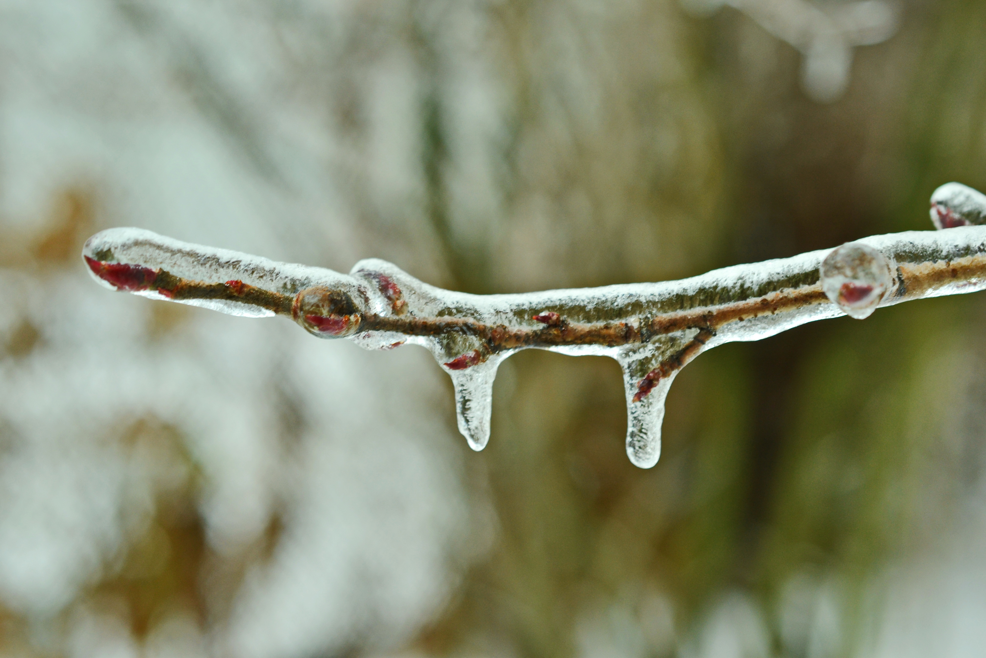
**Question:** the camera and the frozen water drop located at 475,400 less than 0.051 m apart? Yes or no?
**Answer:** No.

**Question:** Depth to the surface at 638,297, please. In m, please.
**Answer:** About 0.069 m.

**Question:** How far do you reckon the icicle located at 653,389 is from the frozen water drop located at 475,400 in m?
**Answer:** About 0.020 m.

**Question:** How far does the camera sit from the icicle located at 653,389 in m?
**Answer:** About 0.072 m.

